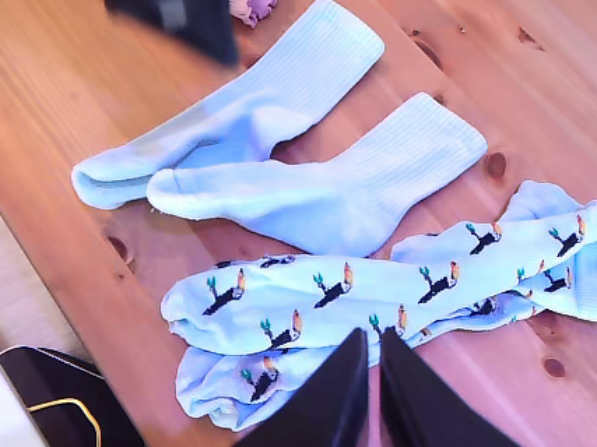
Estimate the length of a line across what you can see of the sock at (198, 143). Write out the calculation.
Physical size ≈ 23.2 cm
Opposite edges: (104, 208), (368, 27)
Apparent size = √((368 − 104)² + (208 − 27)²) = 320 px
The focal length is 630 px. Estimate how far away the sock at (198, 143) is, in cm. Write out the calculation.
Depth = focal length × physical size ÷ apparent size = 630 × 23.2 ÷ 320 = 45.7 cm
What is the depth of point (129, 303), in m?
0.371
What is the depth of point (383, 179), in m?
0.412
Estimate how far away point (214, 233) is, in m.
0.401
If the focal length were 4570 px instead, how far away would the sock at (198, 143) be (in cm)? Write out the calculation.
Depth = focal length × physical size ÷ apparent size = 4570 × 23.2 ÷ 320 = 331.3 cm
